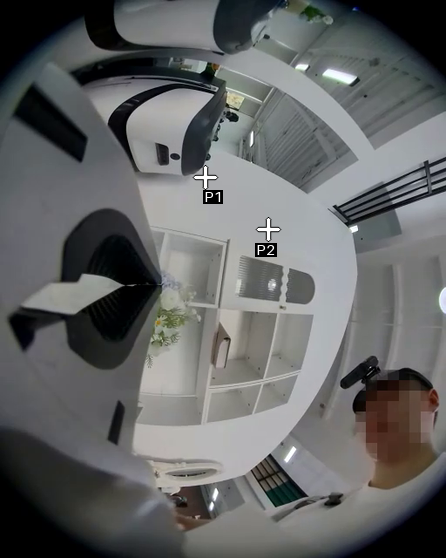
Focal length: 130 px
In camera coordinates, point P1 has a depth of eight hundred sixty-nine millimetres.
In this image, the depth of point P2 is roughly one thousand four millimetres.
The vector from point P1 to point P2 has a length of six hundred fifty-nine millimetres.
